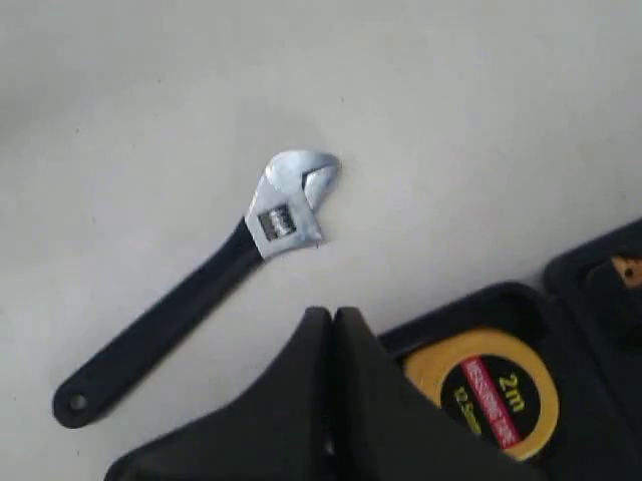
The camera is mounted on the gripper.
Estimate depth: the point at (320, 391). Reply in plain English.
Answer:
Looks like 80 mm.
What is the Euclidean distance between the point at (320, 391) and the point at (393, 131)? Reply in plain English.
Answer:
About 203 mm, straight-line.
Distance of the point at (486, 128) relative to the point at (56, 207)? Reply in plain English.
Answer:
It comes to 234 mm.
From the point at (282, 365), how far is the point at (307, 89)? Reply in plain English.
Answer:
209 mm
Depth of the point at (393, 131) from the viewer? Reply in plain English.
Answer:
It's about 264 mm away.
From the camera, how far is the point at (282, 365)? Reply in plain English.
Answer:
It's roughly 87 mm from the lens.
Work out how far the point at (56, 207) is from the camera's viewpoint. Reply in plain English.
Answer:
That's 272 mm.
